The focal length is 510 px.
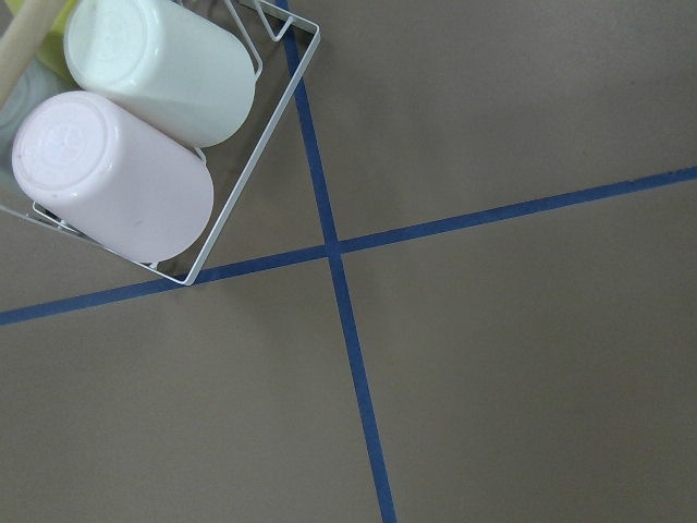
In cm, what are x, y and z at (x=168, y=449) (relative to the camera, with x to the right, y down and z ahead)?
(-13.1, 13.4, 36.7)

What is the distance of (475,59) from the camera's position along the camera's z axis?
404mm

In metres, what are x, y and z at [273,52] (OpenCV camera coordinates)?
(-0.060, -0.170, 0.406)

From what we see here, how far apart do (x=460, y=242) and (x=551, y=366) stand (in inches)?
4.42

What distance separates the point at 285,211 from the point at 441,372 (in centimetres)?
16.8

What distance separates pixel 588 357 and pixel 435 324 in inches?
4.49

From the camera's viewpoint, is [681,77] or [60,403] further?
[681,77]

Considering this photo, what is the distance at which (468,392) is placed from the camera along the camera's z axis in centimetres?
36.9

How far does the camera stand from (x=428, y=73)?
15.86 inches

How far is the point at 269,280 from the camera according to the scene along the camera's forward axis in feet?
1.255

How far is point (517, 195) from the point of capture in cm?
38.8

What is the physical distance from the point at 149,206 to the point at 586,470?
33.8 centimetres

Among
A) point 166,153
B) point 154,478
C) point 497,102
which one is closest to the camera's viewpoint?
point 166,153

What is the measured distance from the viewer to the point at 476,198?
0.388 meters

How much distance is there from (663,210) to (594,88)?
0.358 feet

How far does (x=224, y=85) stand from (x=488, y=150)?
0.687 ft

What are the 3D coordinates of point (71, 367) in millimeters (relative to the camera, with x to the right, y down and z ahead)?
(-206, 77, 376)

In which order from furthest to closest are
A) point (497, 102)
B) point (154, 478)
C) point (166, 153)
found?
point (497, 102), point (154, 478), point (166, 153)

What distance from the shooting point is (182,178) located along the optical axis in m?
0.270

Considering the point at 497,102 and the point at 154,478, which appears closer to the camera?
the point at 154,478

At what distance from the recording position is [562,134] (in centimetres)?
39.4

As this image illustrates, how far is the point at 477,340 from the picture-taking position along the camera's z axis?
1.226ft
